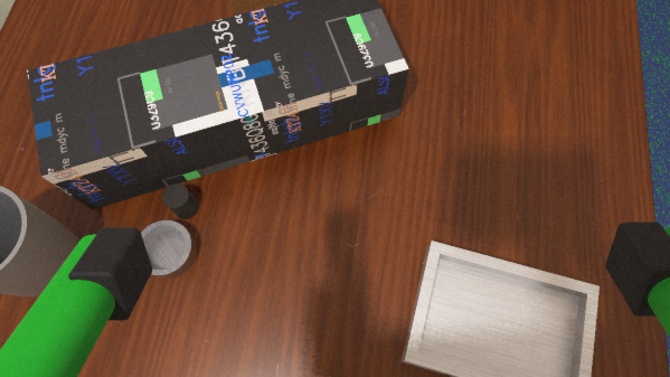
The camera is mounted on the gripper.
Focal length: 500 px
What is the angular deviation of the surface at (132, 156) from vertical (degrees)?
1

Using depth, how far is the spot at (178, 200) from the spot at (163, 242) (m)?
0.035

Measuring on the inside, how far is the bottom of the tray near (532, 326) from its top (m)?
0.013

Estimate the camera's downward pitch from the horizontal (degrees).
70

